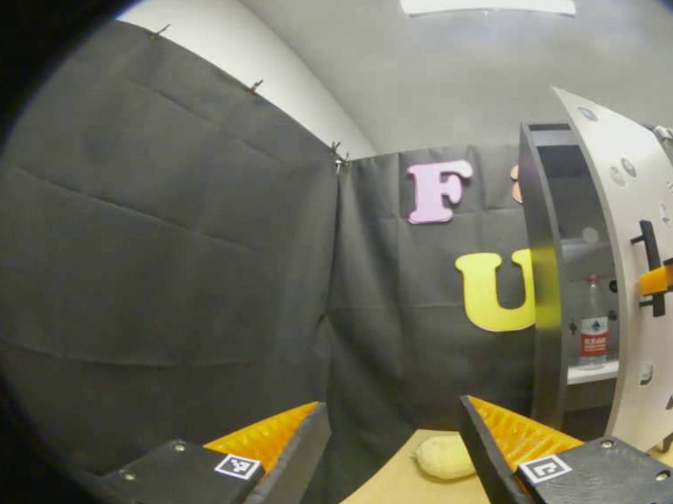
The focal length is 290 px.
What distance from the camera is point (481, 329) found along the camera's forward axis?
0.841m

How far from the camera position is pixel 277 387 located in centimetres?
84.2

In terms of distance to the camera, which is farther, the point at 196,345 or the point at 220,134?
the point at 220,134

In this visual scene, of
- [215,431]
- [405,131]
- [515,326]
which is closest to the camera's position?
[215,431]

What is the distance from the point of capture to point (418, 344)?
3.076 ft

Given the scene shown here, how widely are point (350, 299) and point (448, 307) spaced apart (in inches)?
15.20

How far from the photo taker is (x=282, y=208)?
105.2cm

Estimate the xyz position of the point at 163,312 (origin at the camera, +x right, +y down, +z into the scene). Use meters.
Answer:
(-0.458, 0.163, 0.619)

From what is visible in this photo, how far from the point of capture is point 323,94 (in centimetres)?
207.1

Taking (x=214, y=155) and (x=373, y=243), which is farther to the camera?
(x=373, y=243)

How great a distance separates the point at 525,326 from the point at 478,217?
1.751ft

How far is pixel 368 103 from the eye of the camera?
7.501 ft

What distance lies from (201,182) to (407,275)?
0.819 m

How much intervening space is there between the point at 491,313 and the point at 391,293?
38.8cm

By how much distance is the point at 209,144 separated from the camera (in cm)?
79.2

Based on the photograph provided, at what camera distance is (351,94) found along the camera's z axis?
7.187 ft

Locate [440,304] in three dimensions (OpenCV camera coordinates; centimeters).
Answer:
(37.1, 21.6, 95.3)
